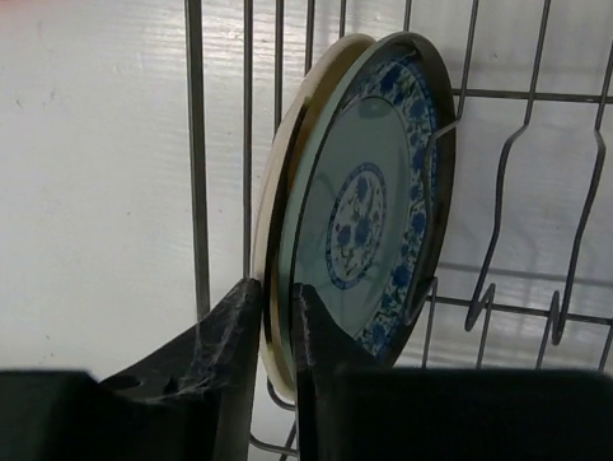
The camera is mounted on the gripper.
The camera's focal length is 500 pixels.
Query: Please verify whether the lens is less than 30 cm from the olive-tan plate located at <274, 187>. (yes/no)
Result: Yes.
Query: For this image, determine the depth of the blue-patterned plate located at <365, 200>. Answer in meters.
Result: 0.202
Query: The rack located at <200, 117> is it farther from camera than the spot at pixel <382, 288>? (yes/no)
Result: Yes.
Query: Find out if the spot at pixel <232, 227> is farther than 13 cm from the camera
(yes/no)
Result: Yes.
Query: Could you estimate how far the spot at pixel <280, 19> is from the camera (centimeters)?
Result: 26.6
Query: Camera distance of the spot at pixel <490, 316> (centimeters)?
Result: 29.1
